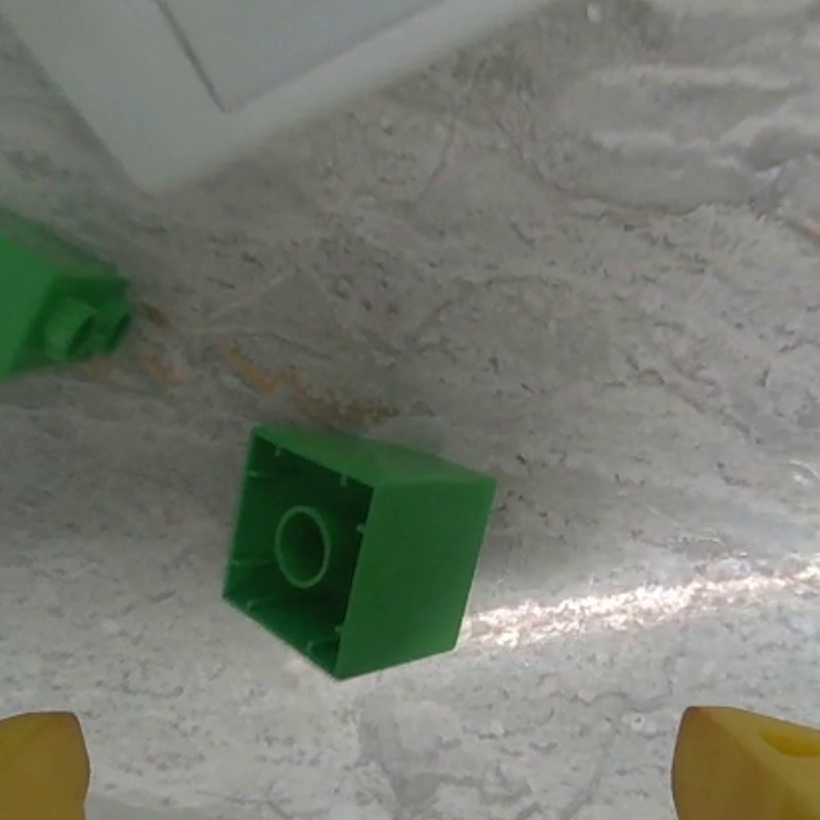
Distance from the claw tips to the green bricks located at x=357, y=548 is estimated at 0.037 metres.
